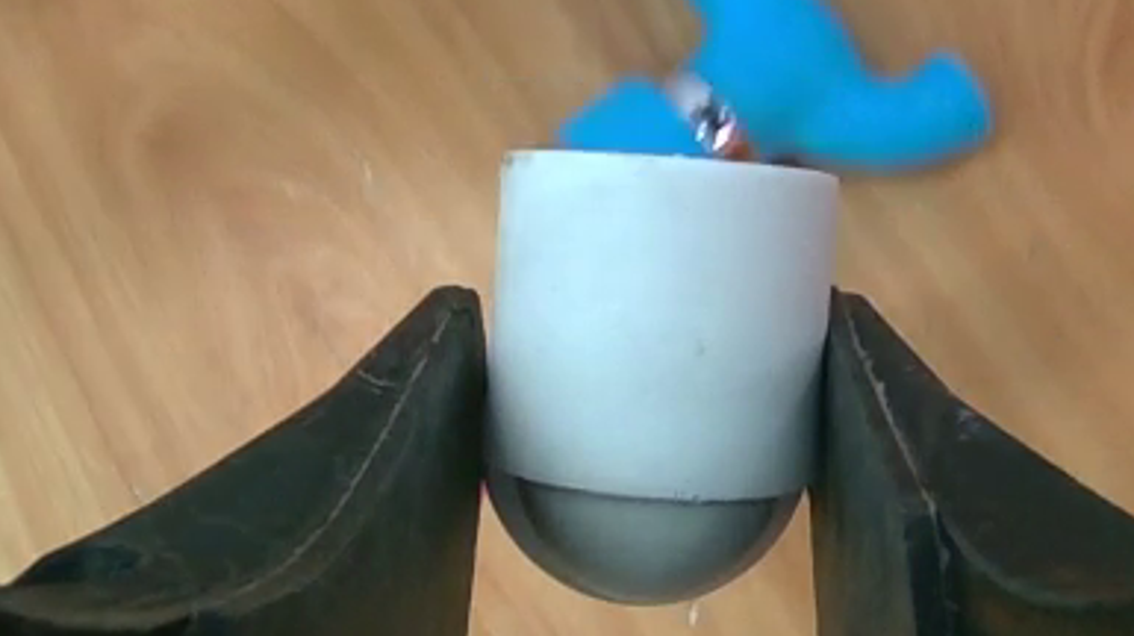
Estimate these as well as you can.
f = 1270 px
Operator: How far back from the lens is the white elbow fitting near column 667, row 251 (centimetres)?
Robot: 11.1 centimetres.
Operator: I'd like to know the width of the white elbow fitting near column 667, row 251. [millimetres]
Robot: 31 millimetres.
